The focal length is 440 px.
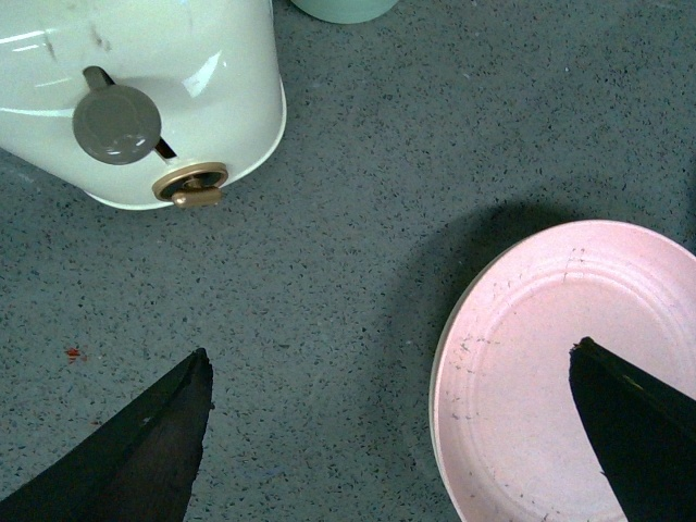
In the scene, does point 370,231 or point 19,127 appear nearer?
point 19,127

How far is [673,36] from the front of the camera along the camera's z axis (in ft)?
1.10

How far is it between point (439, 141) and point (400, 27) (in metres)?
0.09

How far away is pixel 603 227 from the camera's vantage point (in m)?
0.27

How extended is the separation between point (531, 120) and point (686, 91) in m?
0.13

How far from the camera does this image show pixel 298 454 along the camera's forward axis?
25.7 centimetres

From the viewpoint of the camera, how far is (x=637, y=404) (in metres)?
0.08

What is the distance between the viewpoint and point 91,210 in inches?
10.27

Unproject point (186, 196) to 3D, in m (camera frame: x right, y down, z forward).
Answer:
(-0.080, -0.036, 0.217)

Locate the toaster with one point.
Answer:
(163, 98)

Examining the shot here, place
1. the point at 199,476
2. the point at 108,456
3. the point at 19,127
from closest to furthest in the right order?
the point at 108,456 → the point at 19,127 → the point at 199,476

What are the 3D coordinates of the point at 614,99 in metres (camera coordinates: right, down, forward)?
(0.200, -0.125, 0.321)

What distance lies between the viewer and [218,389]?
0.842 ft

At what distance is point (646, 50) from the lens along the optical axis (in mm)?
330

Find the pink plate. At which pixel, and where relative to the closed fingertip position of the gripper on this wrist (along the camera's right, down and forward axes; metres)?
[511, 404], offset (0.095, 0.065, 0.170)

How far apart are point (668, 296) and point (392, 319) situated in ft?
0.62

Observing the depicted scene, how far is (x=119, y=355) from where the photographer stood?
0.827ft

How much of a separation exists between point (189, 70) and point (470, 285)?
180 millimetres

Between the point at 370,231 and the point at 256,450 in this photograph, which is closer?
the point at 256,450
